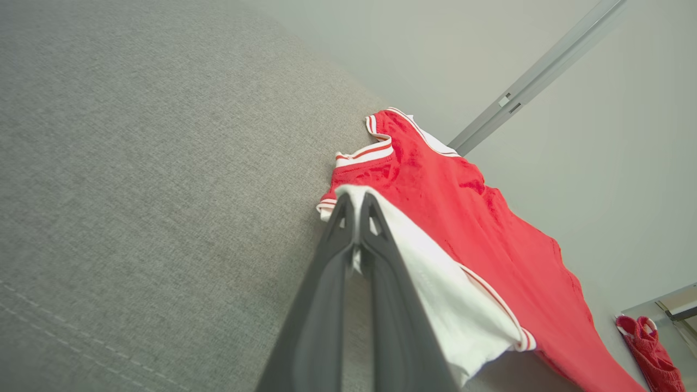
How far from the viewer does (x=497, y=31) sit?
0.641 m

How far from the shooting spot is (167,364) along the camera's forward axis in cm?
12.2

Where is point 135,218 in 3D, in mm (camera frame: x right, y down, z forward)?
(-118, 17, 143)

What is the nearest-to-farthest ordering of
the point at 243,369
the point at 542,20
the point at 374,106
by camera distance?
the point at 243,369 → the point at 374,106 → the point at 542,20

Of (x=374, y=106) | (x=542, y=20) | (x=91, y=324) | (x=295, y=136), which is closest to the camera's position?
(x=91, y=324)

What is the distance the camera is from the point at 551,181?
820 millimetres

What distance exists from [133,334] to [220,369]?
4.5 centimetres

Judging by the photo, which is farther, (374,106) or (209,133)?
(374,106)

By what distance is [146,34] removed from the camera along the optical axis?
0.228 m

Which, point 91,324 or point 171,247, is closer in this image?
point 91,324

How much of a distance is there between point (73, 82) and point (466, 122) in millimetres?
820

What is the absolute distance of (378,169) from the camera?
0.266m

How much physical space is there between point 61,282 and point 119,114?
0.106 m

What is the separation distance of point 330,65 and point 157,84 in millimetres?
284

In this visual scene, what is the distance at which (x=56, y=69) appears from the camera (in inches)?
6.27

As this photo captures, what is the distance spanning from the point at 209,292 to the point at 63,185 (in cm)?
9.4

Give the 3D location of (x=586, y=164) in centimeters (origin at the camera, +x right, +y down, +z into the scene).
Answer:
(70.9, -6.8, 76.8)

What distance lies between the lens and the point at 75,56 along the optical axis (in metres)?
0.173

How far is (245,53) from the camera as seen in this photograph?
0.968 feet

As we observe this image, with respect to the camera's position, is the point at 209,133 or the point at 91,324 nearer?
the point at 91,324

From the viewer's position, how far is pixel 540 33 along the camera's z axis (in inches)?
24.50

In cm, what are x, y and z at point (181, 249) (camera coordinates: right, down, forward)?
(-9.4, 3.5, 14.7)

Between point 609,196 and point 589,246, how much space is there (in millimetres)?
212
